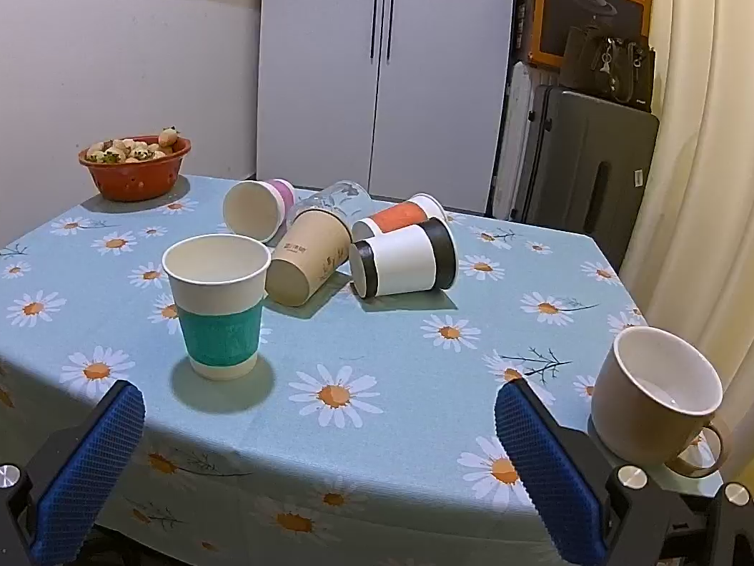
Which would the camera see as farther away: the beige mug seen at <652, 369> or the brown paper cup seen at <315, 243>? The brown paper cup.
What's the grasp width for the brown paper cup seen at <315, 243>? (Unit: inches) Around 2.2 inches.
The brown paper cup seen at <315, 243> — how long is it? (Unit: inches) Around 4.0 inches.
